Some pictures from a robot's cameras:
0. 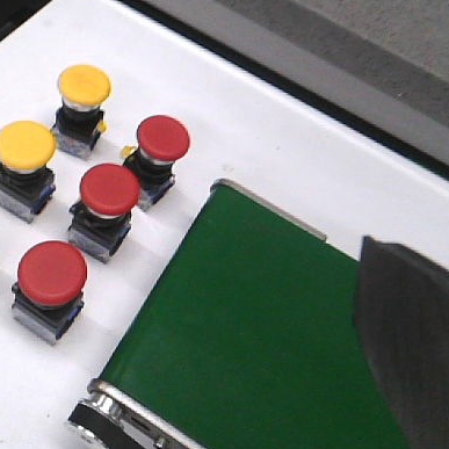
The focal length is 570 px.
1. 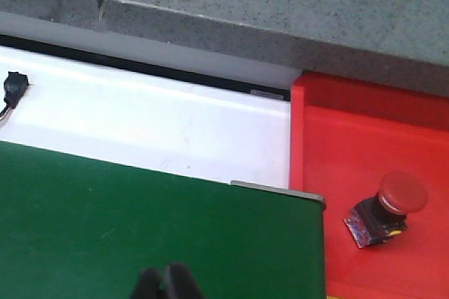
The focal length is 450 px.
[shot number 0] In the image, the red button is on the left.
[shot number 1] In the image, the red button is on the right.
